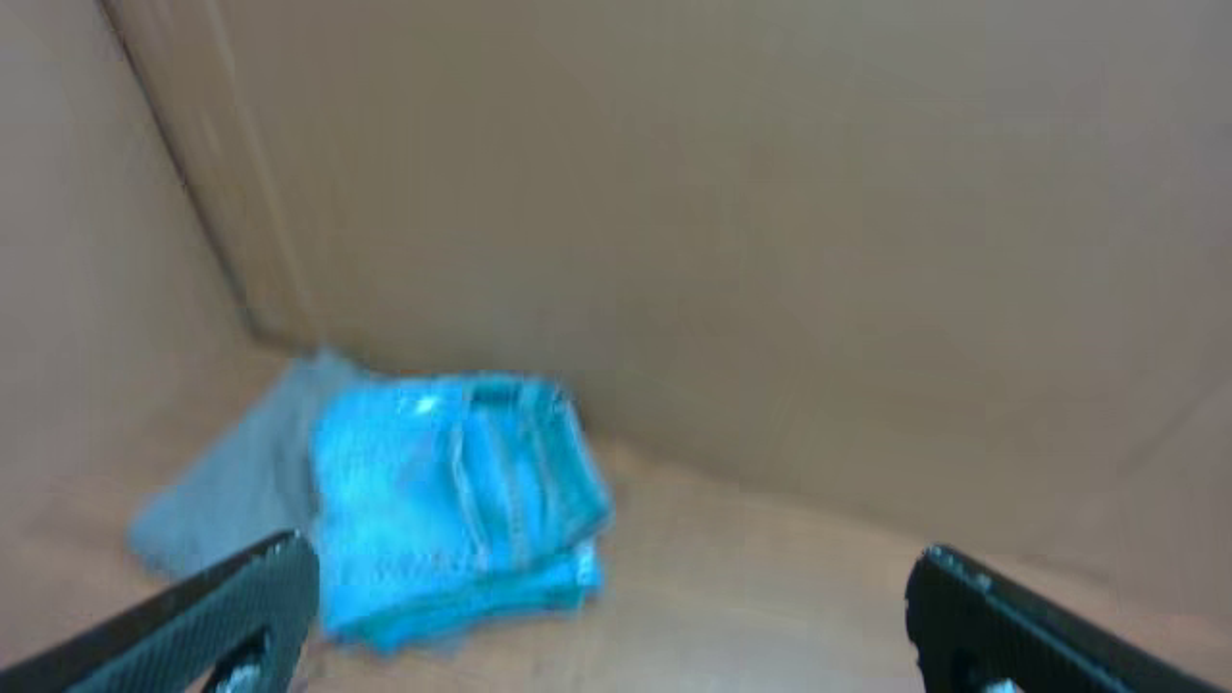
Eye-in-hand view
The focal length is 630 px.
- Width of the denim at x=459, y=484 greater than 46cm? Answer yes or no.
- No.
